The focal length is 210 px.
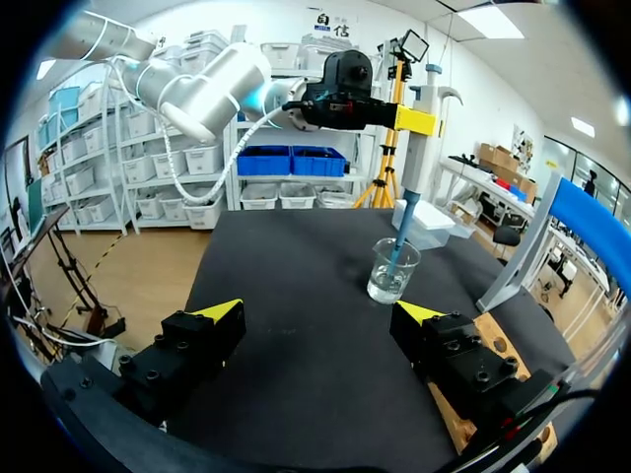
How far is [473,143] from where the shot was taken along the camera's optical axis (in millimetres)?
2320

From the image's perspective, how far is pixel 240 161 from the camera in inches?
56.55

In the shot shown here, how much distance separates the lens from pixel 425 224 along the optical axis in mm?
395

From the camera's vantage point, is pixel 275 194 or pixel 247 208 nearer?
pixel 247 208

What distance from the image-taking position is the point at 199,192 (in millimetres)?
1682

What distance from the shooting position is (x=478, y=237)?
2.060 metres

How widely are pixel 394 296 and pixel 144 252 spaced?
1.986 meters

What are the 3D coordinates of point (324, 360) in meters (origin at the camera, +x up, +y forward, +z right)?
(-0.152, 0.210, 0.006)

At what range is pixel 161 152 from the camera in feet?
5.248

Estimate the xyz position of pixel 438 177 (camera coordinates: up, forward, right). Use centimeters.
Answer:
(66.6, 226.6, 149.6)

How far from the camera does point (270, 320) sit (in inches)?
9.89

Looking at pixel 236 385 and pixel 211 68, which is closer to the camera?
pixel 236 385

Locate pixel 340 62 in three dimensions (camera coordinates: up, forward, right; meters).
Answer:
(0.196, 0.184, 0.024)

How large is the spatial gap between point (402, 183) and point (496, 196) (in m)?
1.950

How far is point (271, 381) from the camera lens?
17.8 centimetres

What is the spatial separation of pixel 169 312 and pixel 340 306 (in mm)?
1234

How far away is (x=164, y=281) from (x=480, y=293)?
1683 millimetres

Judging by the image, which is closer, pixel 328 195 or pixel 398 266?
pixel 398 266

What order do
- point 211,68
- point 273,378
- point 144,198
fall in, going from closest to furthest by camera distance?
1. point 273,378
2. point 211,68
3. point 144,198

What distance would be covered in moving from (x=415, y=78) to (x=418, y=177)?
251.5 cm

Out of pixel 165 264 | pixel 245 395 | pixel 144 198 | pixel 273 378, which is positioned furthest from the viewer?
pixel 144 198

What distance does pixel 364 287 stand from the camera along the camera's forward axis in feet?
1.058

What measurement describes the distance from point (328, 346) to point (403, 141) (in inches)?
96.75
